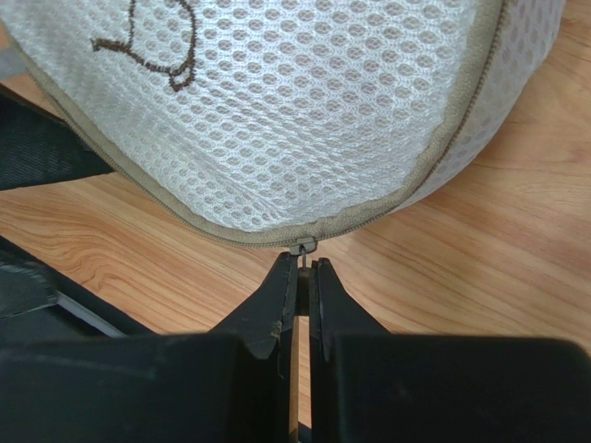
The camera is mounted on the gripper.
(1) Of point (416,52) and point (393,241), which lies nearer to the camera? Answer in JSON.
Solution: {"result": "point (416,52)"}
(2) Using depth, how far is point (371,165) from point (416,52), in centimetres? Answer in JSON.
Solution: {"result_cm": 3.2}
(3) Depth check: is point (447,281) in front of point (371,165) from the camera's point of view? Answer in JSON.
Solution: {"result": false}
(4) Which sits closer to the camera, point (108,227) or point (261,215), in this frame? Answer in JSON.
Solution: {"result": "point (261,215)"}
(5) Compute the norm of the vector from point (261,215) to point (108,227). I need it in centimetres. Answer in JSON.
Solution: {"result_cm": 14.3}
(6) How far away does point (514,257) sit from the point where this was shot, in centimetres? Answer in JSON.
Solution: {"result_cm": 15.6}
